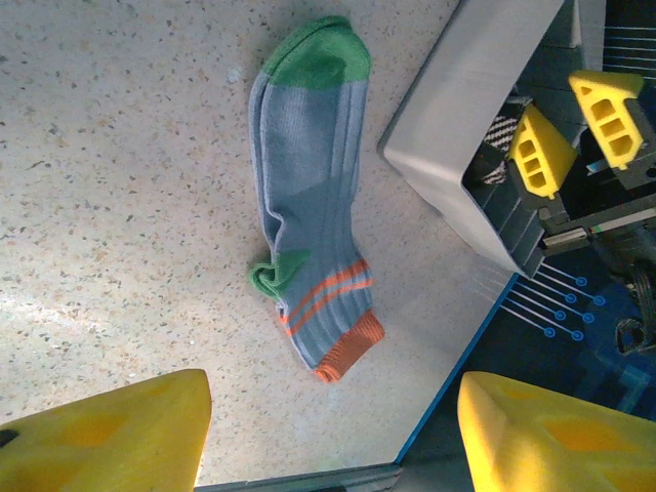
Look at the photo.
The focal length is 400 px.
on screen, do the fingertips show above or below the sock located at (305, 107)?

In the photo, the fingertips are below the sock located at (305, 107).

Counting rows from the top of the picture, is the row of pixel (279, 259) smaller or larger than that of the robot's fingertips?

The row number is smaller for pixel (279, 259).

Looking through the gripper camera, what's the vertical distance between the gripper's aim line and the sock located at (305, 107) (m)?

You need 0.038 metres up.

